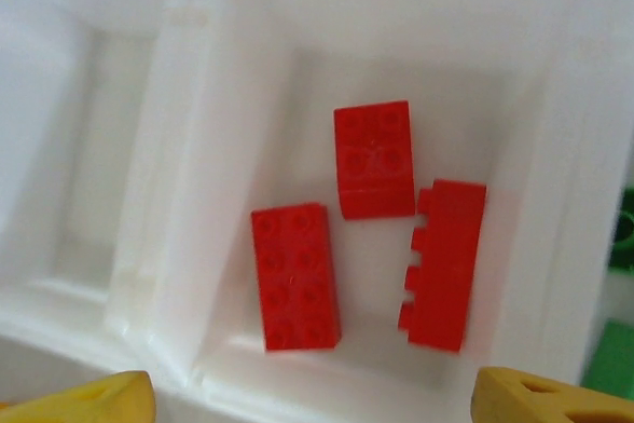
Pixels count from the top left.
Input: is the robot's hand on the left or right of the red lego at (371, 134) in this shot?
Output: left
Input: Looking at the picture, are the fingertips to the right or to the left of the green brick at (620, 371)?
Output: left
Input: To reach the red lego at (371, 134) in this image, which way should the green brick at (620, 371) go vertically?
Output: up
